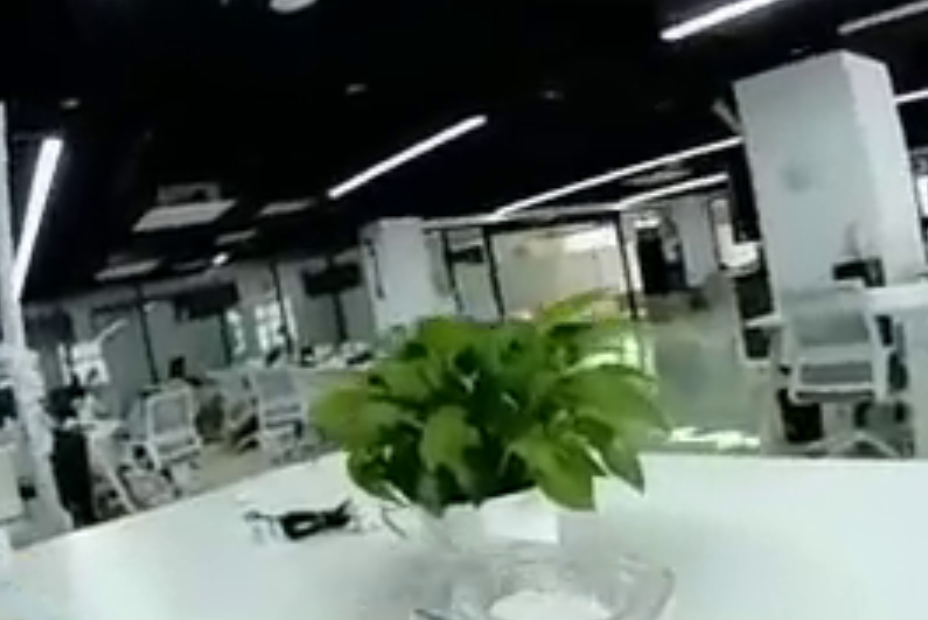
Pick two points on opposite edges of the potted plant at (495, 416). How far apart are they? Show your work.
True span: about 34.2 cm
Edges: (337, 441), (652, 392)
Apparent span = sqrt((652 - 337)^2 + (441 - 392)^2) = 319 px
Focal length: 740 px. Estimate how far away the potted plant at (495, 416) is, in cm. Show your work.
Depth = focal length * true span / apparent span = 740 * 34.2 / 319 = 79.3 cm
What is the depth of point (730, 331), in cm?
561.8
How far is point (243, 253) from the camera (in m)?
5.984
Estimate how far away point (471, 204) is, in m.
5.747
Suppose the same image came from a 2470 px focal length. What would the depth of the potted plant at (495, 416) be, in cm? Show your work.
Depth = focal length * true span / apparent span = 2470 * 34.2 / 319 = 264.8 cm
